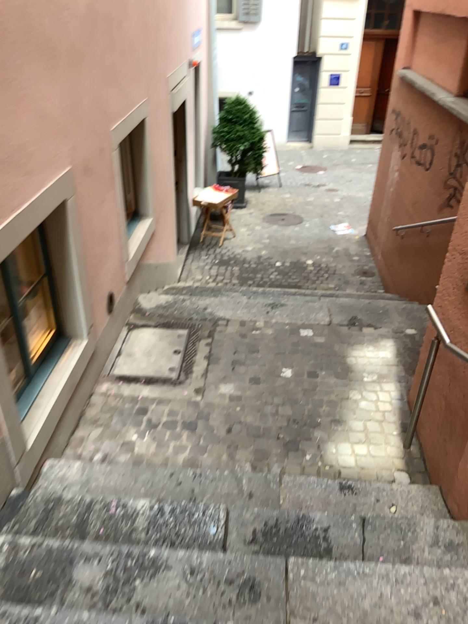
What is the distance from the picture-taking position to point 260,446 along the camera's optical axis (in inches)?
123

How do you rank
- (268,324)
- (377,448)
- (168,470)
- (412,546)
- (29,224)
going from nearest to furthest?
(412,546), (29,224), (168,470), (377,448), (268,324)

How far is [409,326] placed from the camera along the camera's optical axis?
4.37 m

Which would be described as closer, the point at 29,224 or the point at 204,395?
the point at 29,224

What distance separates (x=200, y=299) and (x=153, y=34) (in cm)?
255

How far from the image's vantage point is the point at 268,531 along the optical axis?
7.41 feet

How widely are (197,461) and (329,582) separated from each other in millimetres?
1203

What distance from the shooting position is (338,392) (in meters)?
3.60

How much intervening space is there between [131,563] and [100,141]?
256 centimetres

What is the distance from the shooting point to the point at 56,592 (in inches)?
72.1

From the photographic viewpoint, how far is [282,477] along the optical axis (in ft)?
9.14

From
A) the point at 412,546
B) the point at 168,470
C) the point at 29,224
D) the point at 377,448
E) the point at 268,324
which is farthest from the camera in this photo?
the point at 268,324

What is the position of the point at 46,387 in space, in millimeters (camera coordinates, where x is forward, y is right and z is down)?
(2783, -991, 437)

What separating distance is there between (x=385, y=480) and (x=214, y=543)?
1.10 m

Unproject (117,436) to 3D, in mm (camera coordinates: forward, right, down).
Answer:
(3141, -695, 785)

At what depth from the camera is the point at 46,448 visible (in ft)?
9.20

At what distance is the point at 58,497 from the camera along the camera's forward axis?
246cm

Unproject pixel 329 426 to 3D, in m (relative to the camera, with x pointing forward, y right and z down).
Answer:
(3.29, 0.60, 0.76)

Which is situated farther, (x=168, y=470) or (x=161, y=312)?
(x=161, y=312)

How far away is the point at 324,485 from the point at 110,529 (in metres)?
1.09

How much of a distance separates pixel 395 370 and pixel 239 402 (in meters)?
1.20

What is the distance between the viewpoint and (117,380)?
365cm
